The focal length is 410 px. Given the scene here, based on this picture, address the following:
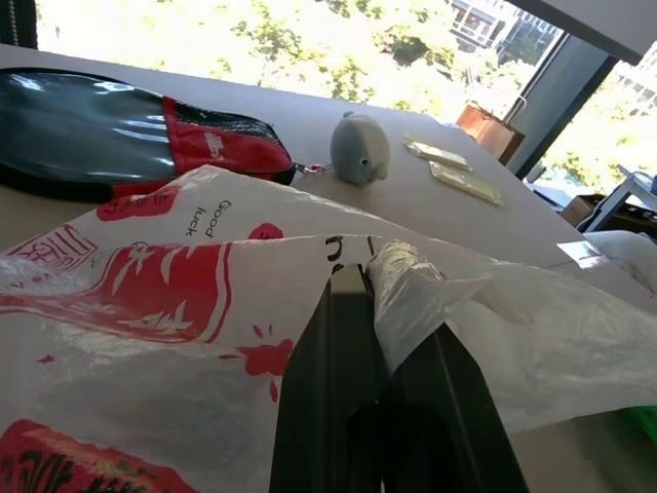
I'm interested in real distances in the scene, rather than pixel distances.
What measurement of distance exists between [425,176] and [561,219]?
0.940 feet

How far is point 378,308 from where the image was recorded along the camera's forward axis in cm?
7.0

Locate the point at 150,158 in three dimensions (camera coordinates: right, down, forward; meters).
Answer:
(-0.161, -0.082, 0.362)

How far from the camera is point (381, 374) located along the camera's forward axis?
2.40 inches

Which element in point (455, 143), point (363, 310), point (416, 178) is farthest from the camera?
point (455, 143)

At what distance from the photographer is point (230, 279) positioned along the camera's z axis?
12.6 centimetres

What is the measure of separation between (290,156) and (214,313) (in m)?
0.375

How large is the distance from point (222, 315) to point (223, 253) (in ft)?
0.069

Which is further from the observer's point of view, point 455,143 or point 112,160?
point 455,143

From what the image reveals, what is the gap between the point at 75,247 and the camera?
0.589 feet

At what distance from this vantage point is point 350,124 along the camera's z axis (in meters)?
0.470

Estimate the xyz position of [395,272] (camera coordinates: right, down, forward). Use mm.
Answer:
(12, 4, 75)

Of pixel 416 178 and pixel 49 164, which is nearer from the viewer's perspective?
pixel 49 164

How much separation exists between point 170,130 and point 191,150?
3.8cm

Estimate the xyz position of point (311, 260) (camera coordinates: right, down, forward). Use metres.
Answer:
(-0.005, 0.003, 0.117)

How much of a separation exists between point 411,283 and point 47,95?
0.437 m

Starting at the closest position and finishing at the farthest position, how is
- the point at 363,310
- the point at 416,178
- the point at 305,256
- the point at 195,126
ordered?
the point at 363,310 < the point at 305,256 < the point at 195,126 < the point at 416,178

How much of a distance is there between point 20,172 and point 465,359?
340mm

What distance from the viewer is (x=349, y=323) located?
0.067m

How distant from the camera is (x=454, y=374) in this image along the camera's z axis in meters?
0.061

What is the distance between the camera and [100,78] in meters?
0.422

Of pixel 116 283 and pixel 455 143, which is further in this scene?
pixel 455 143

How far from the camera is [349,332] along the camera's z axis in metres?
0.065
